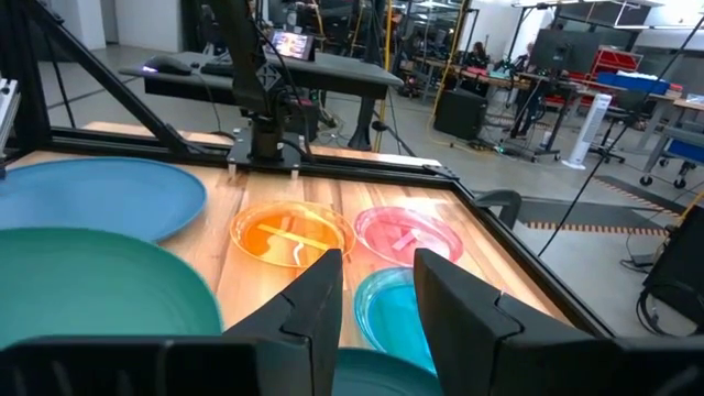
1. How do I reposition the tool tip sideways and up or down so it's aimed at the translucent lime green plate at (94, 282) in centimetres?
Left 23.4 cm, then down 12.0 cm
2. Under 40 cm from my fingertips to the dark teal plate at (372, 374)? Return a boolean.
True
3. How far ahead of the fingertips, along the approach axis, is the translucent lime green plate at (94, 282) in centimetres?
About 16.7 cm
